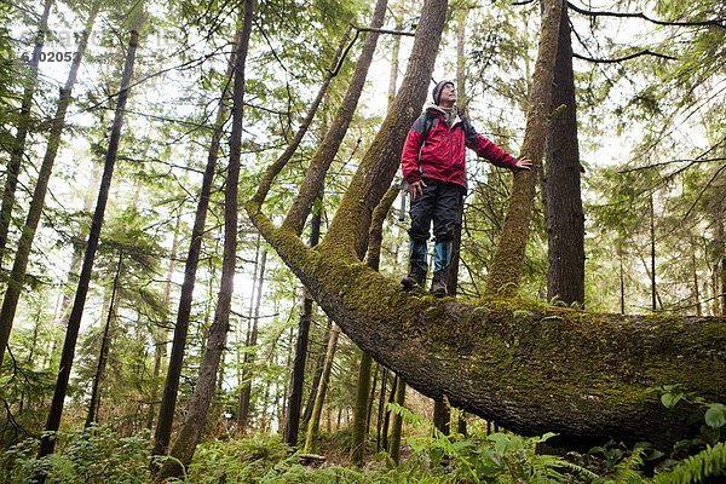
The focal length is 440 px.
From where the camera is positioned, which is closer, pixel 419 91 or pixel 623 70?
pixel 419 91

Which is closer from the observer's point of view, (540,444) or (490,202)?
(540,444)

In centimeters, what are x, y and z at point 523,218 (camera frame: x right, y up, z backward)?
(105, 15, -288)

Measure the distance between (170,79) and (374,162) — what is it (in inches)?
304

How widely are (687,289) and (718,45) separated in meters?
15.7

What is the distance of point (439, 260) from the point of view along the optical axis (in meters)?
3.90

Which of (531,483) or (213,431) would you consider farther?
(213,431)

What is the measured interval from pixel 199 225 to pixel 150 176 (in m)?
1.77

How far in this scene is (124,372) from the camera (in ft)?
49.2

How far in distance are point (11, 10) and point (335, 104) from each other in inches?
417

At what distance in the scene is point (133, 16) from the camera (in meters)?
8.05

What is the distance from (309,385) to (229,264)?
530 inches

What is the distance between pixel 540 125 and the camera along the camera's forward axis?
315 cm

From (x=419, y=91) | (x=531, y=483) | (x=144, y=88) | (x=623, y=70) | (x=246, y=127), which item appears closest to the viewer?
(x=531, y=483)

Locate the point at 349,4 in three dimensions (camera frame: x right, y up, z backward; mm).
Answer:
(-233, 3976, -7363)

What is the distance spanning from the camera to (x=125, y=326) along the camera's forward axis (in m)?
14.9

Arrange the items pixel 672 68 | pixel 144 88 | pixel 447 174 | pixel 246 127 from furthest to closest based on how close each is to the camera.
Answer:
pixel 144 88 → pixel 246 127 → pixel 672 68 → pixel 447 174

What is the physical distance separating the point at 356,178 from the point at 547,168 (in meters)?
2.78

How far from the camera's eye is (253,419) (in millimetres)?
22797

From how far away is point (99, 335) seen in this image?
15.9 m

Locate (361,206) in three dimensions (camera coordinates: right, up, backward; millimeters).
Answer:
(-18, 362, -4465)

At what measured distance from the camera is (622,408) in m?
1.90

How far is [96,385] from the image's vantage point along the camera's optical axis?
10781 millimetres
